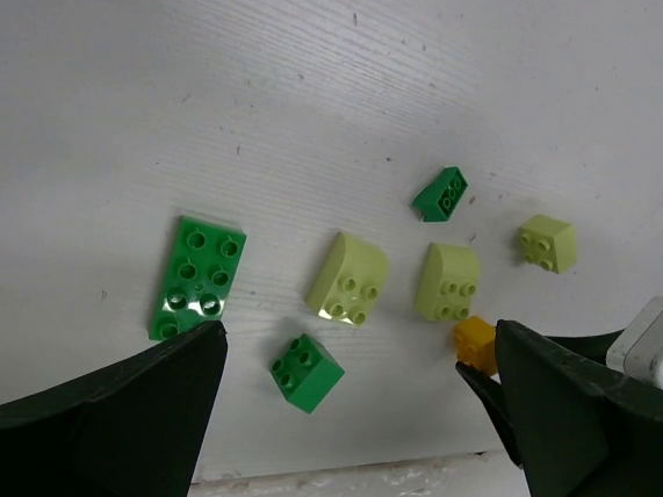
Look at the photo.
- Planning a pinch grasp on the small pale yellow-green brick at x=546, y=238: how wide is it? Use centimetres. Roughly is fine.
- Best guess: 4 cm.
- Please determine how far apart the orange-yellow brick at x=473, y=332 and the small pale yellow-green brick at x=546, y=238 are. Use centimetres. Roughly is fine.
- My estimate is 8 cm.
